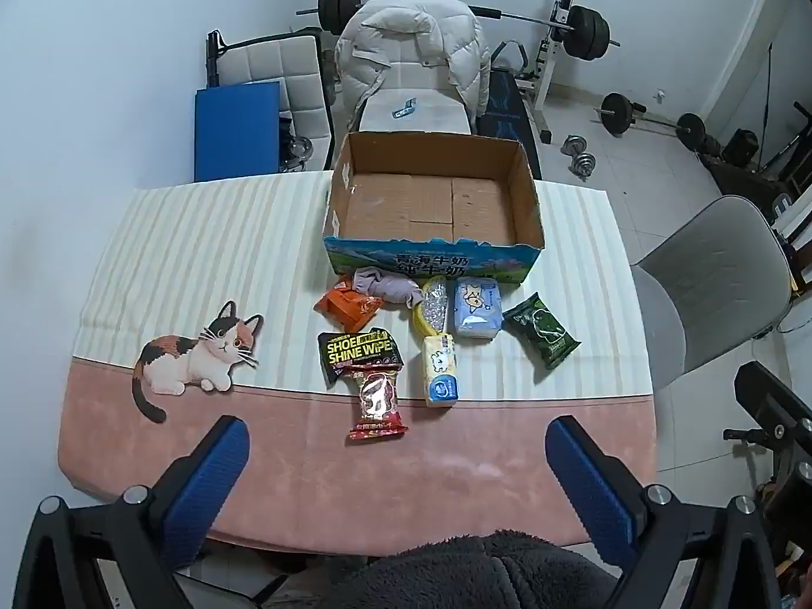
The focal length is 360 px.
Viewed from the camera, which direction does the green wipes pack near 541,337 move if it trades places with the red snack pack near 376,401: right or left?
Left
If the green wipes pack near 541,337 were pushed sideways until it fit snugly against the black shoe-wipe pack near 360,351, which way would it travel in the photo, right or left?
Left
